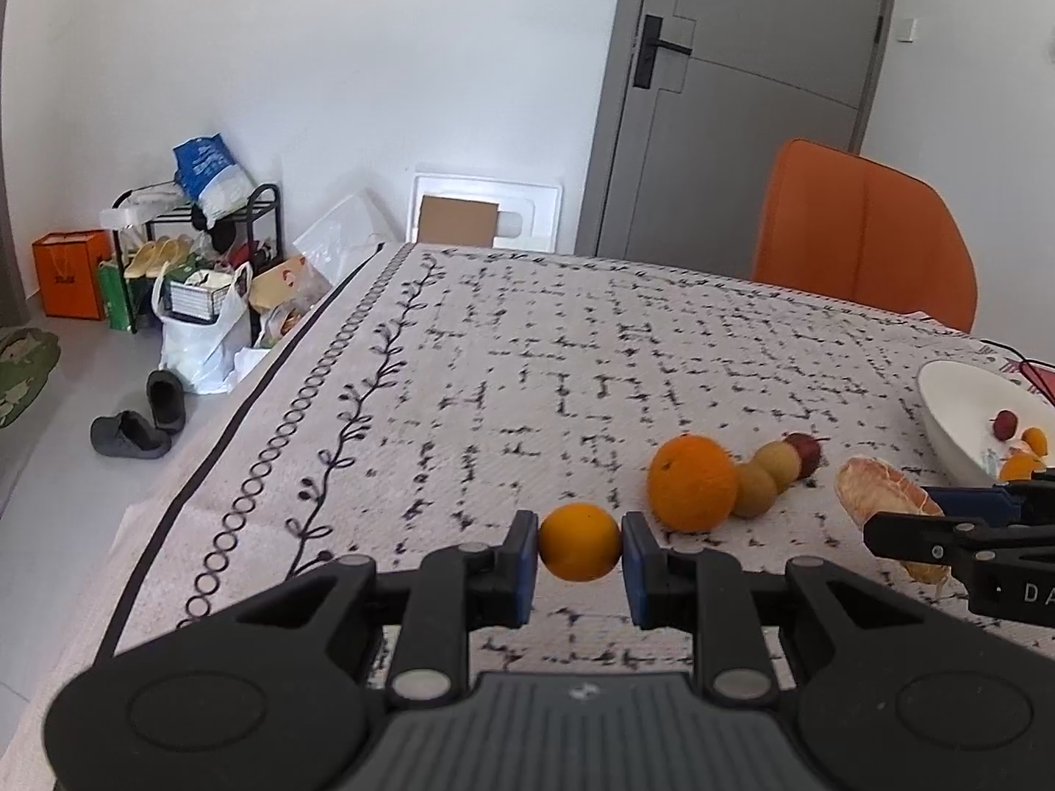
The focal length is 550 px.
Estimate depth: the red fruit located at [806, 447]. about 10.9 inches
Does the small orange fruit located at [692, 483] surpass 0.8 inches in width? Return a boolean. true
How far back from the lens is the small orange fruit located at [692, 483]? about 8.8 inches
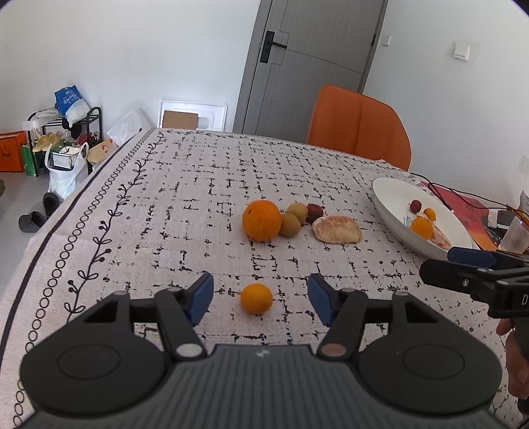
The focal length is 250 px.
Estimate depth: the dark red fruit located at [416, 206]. about 15.1 inches
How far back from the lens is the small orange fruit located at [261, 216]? about 9.5 inches
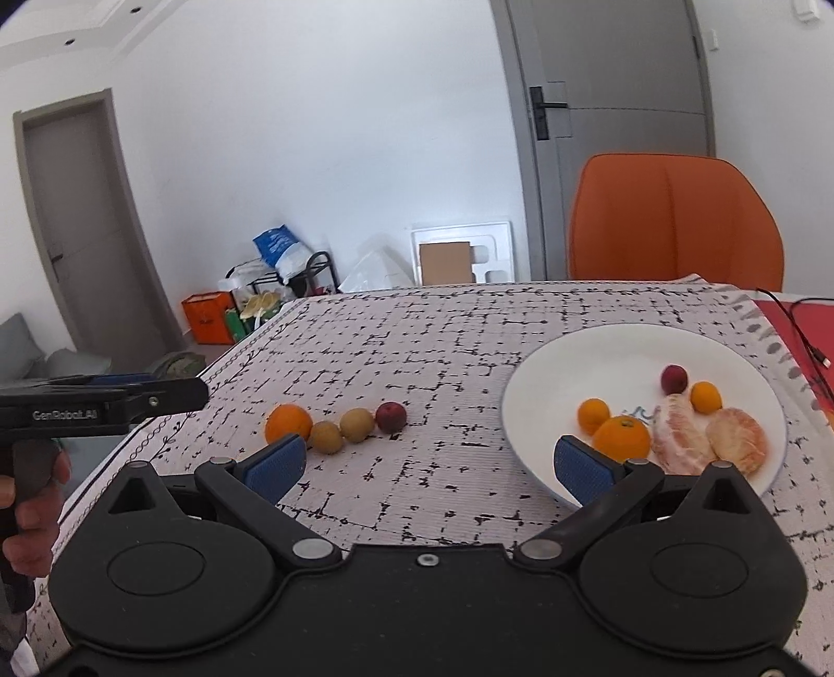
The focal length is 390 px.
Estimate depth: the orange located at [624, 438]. about 8.2 inches
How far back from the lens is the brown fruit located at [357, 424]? about 11.6 inches
